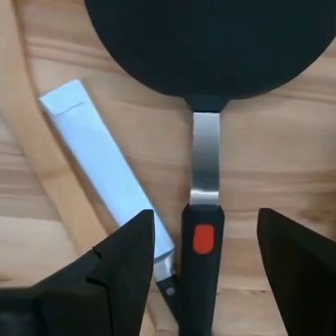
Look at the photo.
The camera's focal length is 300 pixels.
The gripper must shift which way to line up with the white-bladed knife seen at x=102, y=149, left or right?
left
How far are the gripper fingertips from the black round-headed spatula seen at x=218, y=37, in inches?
4.2 in
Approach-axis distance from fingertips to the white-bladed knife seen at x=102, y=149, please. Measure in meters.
0.088 m
